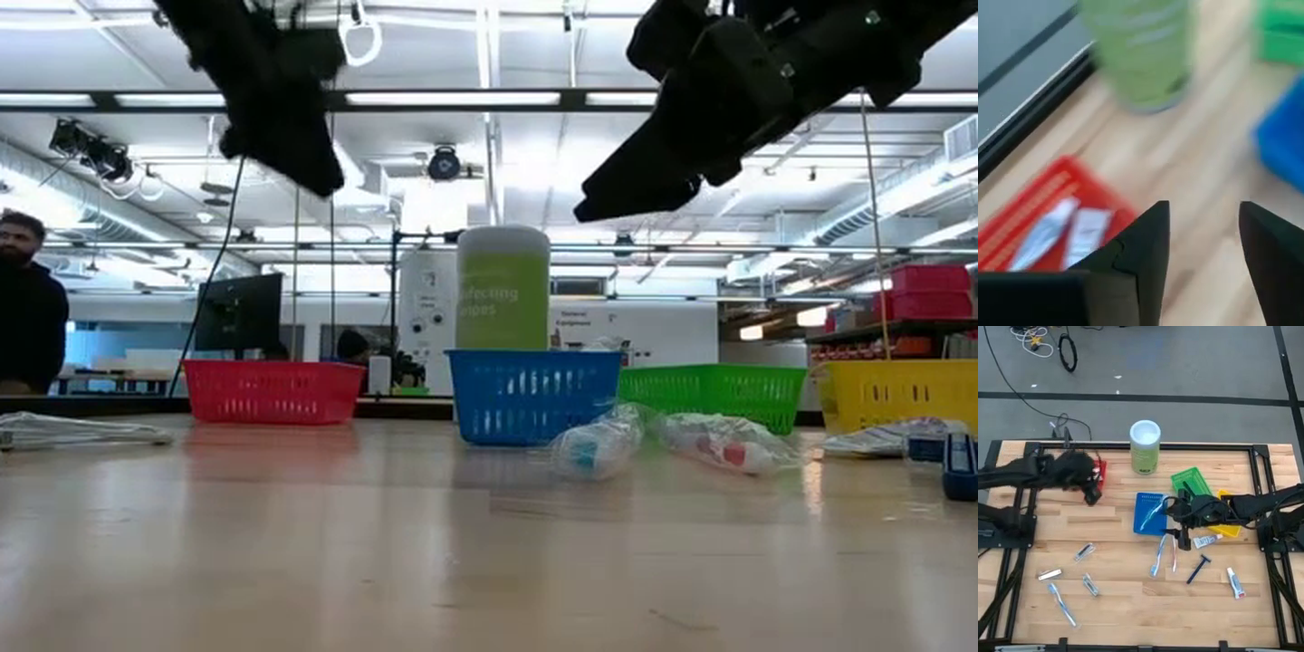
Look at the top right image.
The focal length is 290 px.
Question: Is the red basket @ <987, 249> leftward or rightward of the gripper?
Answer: left

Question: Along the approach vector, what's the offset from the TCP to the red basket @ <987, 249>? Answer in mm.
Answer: approximately 125 millimetres

